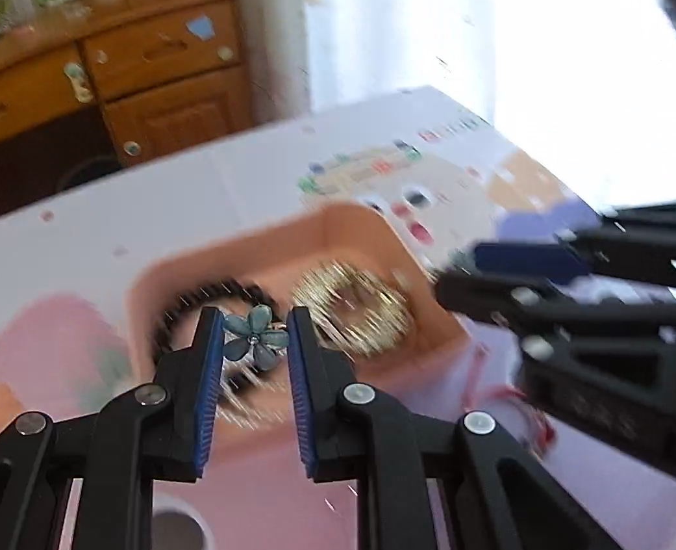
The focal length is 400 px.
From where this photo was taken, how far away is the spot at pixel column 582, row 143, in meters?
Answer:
approximately 0.322m
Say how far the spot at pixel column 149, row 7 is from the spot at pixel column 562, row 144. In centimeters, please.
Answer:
approximately 76.0cm
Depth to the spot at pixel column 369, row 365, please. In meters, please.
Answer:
approximately 0.237m
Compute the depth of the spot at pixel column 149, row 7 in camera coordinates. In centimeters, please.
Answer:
approximately 59.2cm
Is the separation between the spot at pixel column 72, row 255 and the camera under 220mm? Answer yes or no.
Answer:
no
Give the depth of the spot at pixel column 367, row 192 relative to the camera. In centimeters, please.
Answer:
approximately 35.6cm
